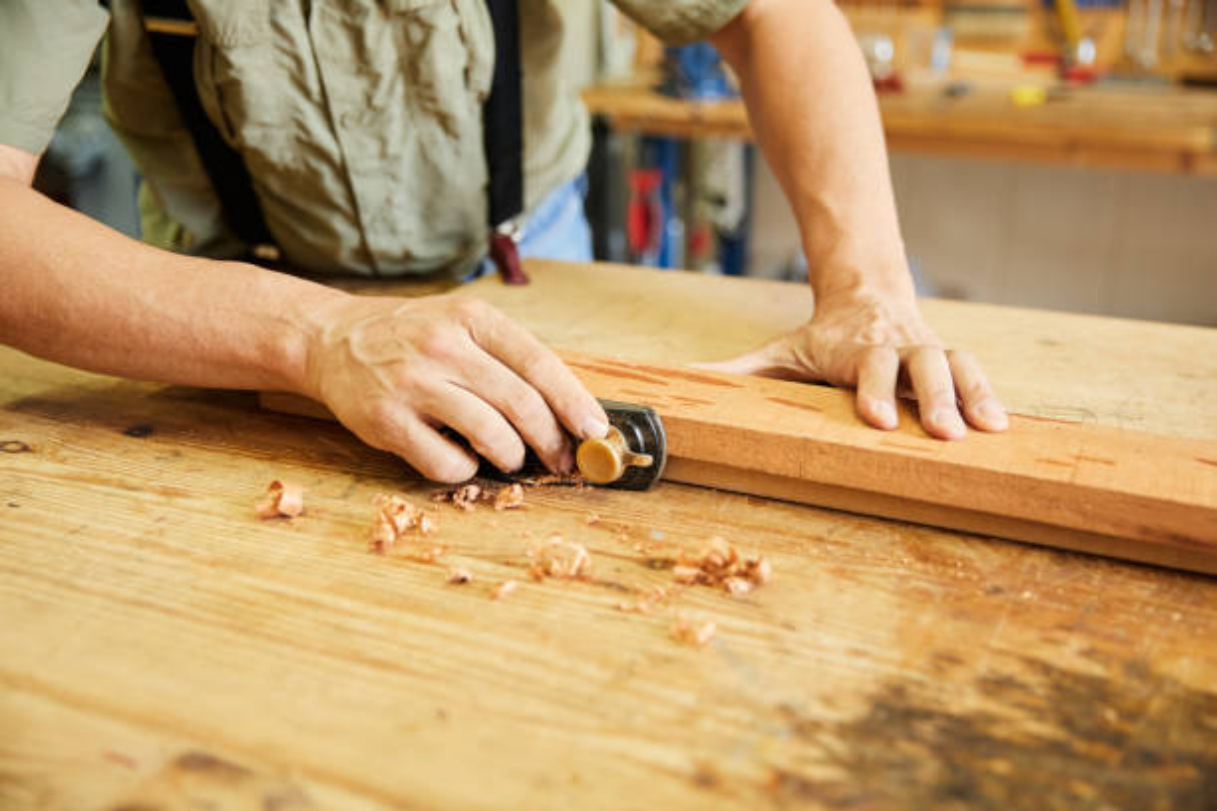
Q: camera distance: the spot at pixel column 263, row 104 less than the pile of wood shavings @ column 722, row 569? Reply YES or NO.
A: NO
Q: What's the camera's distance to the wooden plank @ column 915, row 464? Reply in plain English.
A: In this image, the depth of the wooden plank @ column 915, row 464 is roughly 84.3 centimetres.
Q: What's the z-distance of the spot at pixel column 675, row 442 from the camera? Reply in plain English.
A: The estimated depth of the spot at pixel column 675, row 442 from the camera is 89.5 centimetres.
